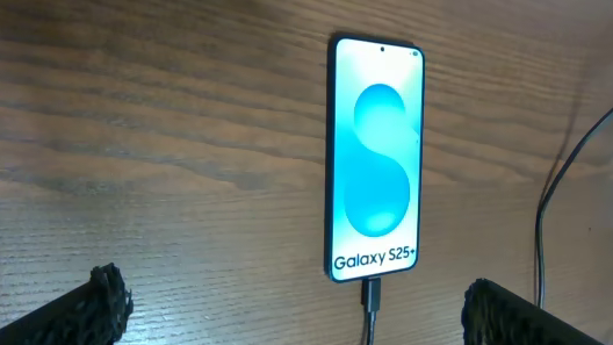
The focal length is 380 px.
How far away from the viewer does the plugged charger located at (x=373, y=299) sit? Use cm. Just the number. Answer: 26.3
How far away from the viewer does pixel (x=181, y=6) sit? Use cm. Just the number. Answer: 19.4
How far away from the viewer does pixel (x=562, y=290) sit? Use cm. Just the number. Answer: 39.6
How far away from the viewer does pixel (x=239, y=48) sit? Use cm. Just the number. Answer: 21.0
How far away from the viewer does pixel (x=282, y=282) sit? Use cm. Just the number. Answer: 23.6
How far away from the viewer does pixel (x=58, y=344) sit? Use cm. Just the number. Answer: 7.6
